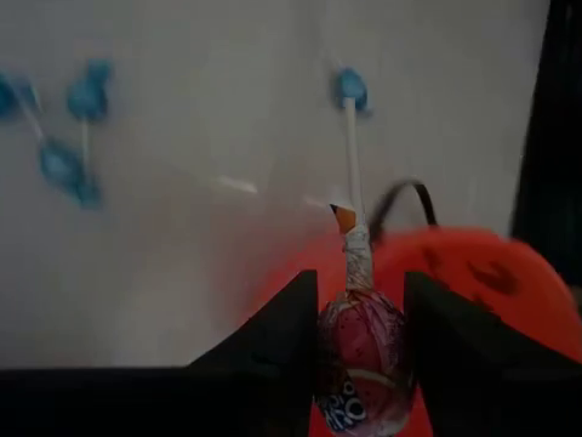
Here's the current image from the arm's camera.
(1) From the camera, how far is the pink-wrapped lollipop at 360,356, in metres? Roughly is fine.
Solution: Looks like 0.09 m.
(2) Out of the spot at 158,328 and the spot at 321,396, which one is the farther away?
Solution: I think the spot at 158,328.
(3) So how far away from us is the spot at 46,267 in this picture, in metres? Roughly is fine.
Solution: About 0.25 m.
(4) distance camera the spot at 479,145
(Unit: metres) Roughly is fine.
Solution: Roughly 0.34 m.
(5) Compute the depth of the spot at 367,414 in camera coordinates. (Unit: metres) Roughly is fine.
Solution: 0.09 m or so.
